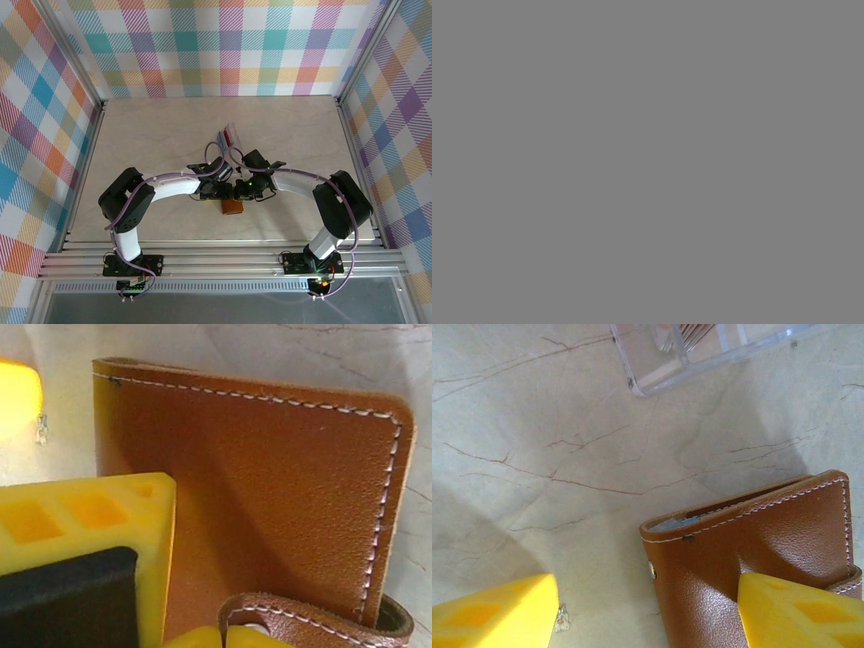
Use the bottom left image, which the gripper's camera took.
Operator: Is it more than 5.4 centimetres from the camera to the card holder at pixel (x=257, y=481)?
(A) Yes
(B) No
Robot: A
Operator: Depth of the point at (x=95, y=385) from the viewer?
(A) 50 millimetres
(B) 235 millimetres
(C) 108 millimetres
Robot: C
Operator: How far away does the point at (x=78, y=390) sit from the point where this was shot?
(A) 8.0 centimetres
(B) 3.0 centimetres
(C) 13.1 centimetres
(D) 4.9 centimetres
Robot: C
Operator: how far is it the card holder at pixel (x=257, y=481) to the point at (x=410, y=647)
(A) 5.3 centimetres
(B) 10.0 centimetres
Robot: A
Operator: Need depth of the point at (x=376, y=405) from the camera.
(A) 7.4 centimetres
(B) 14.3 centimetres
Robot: A
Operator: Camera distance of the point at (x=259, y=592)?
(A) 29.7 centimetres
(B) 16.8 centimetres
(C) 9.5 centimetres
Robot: C
